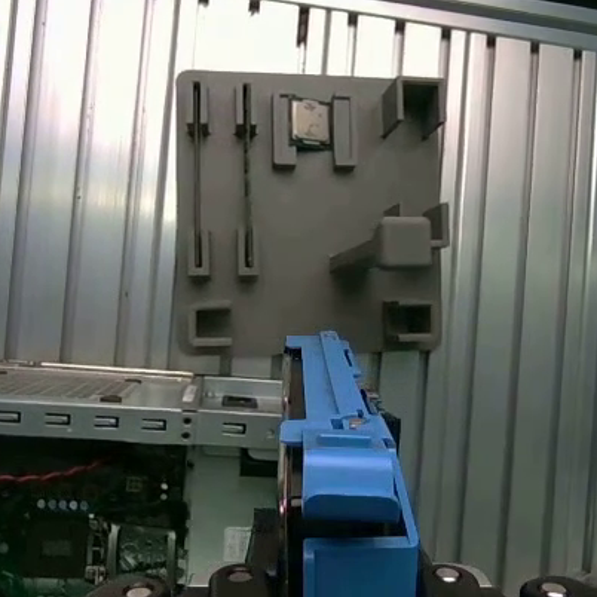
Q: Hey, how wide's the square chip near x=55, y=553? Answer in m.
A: 0.041
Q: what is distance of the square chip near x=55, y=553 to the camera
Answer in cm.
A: 41.6
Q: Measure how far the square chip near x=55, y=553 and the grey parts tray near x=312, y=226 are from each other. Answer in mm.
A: 304
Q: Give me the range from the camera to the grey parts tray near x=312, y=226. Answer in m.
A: 0.457
